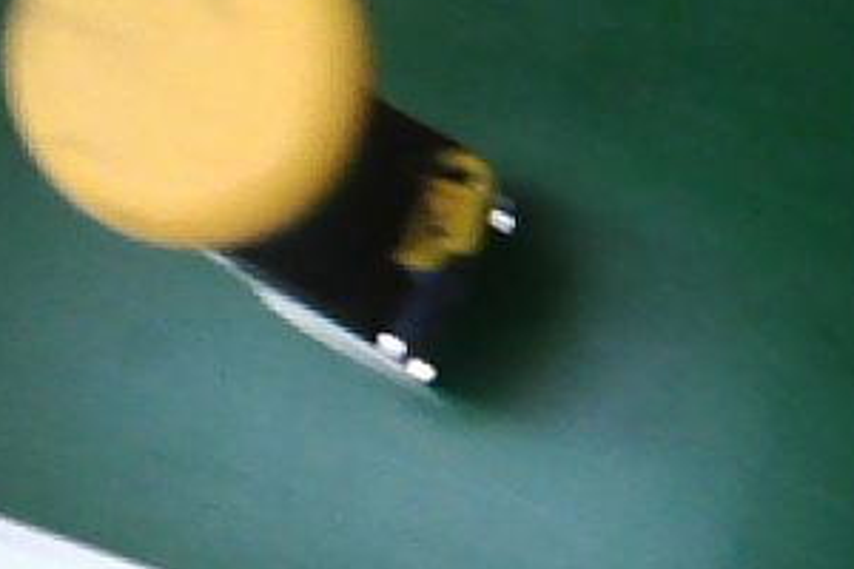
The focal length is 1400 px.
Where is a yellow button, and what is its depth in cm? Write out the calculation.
Location: (189, 61)
Opposite edges: (4, 62), (371, 62)
Apparent size = 371 - 4 = 367 px
Real size ≈ 3.3 cm
Distance = focal length · real size / apparent size = 1400 · 3.3 / 367 = 12.6 cm
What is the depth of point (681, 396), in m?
0.212
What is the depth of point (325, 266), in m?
0.169
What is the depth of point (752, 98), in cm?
21.6
